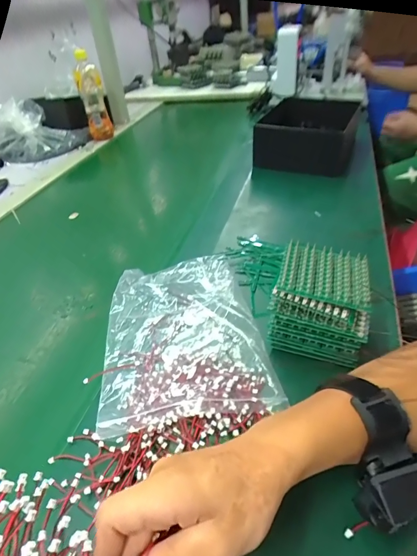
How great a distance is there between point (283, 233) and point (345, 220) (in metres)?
0.17

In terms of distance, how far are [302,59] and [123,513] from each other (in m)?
1.32

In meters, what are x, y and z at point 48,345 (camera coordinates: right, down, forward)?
(-0.192, 0.081, 0.434)

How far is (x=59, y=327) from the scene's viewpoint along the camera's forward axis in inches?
17.95

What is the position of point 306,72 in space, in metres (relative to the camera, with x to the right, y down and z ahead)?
(0.324, -0.681, 1.196)

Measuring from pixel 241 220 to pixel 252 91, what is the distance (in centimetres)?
83.7

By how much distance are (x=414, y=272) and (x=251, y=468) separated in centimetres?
81.3

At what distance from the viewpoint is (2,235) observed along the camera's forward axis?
0.68 metres

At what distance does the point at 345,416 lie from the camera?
0.26m

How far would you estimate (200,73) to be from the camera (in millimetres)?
1349

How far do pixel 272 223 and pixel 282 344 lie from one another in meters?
0.66

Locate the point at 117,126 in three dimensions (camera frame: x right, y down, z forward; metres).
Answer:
(-0.290, -0.484, 1.149)

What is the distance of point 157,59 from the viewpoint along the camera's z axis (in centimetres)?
154.8

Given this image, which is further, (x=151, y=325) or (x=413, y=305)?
(x=413, y=305)

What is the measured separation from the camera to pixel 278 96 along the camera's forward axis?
3.769 ft

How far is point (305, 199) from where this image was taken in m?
0.93

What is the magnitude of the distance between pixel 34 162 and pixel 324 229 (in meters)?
0.82

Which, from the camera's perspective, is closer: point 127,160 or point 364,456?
point 364,456

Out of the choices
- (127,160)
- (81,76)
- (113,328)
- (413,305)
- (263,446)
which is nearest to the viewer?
(263,446)

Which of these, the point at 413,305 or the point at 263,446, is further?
the point at 413,305

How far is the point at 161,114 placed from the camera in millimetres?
1510

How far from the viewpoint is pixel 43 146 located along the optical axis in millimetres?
971

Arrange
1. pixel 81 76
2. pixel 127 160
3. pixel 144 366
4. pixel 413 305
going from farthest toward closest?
pixel 127 160 → pixel 81 76 → pixel 413 305 → pixel 144 366
